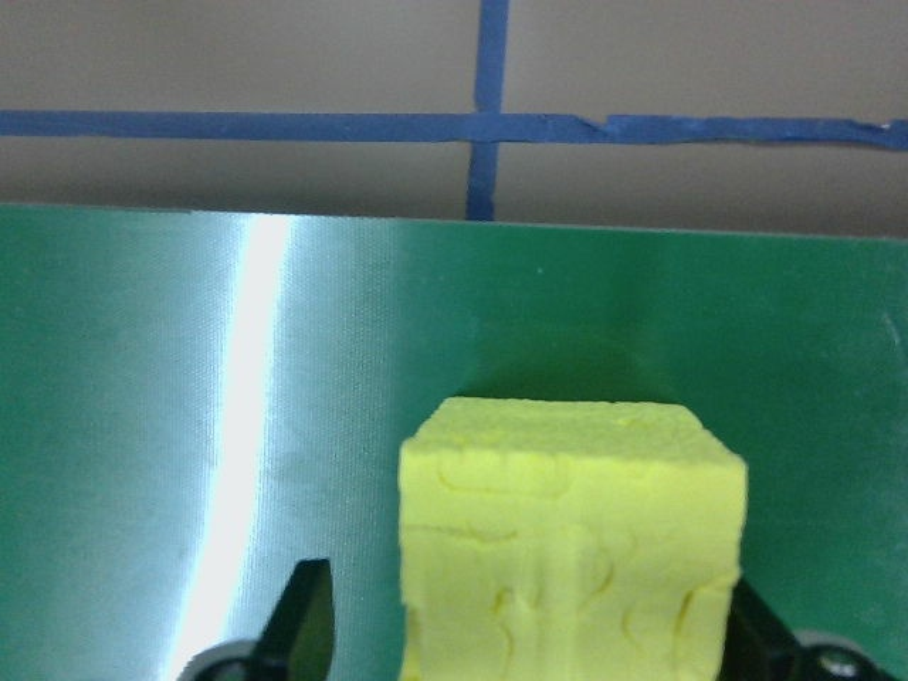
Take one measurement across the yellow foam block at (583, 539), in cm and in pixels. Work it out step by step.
Actual span ~ 5.9 cm
Endpoints: (400, 539), (738, 539)
Span in the image = 738 - 400 = 338 px
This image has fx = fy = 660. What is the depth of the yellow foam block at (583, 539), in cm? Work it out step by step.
Depth = focal length * actual span / span in the image = 660 * 5.9 / 338 = 11.5 cm
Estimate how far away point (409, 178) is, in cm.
24.3
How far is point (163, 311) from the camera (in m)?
0.175
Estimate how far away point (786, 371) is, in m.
0.158
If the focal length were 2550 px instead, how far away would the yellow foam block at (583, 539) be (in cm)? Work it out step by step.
Depth = focal length * actual span / span in the image = 2550 * 5.9 / 338 = 44.5 cm
